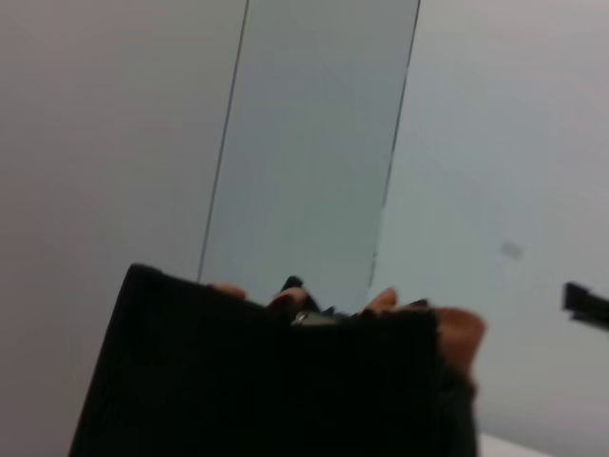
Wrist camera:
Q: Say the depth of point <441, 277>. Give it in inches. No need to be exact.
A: About 35 in from the camera.
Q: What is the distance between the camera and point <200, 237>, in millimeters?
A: 557 mm, roughly.
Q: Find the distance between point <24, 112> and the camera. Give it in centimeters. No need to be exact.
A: Its depth is about 39 cm.
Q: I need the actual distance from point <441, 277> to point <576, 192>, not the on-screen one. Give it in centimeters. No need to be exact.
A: Approximately 22 cm.
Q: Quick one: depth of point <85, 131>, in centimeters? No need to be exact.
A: Roughly 43 cm.
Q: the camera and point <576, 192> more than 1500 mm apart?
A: No
